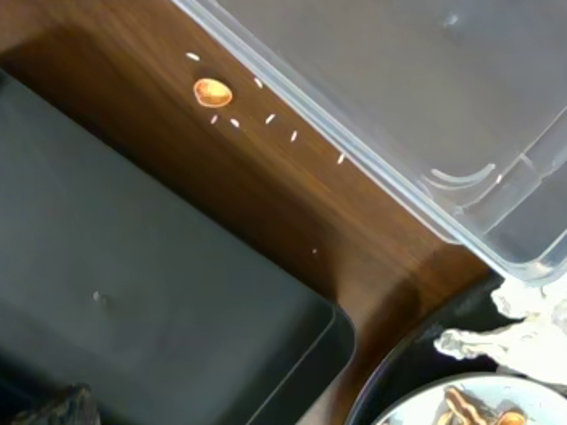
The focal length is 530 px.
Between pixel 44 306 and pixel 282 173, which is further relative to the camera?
pixel 44 306

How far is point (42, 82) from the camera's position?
313 mm

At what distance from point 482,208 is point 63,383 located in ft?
0.942

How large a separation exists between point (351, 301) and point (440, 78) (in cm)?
14.9

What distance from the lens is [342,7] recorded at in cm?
29.3

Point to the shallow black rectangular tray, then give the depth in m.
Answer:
[82, 288], 0.336 m

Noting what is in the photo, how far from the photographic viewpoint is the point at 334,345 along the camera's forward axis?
1.087 ft

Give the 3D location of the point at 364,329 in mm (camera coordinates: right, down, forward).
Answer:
(54, 76, 337)

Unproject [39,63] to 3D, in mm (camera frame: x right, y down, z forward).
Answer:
(-132, -82, 310)

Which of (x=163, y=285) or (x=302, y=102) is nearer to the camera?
(x=302, y=102)

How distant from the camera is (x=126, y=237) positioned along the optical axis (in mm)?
328

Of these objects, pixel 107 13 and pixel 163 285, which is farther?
pixel 163 285

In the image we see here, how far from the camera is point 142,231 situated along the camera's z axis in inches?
12.87

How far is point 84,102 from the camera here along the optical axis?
31.3 centimetres

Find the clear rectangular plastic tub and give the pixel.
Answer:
(487, 79)

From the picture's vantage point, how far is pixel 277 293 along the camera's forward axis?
13.11 inches

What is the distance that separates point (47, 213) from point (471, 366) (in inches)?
11.05

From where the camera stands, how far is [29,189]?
0.324 m

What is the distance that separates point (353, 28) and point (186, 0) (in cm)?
9.1
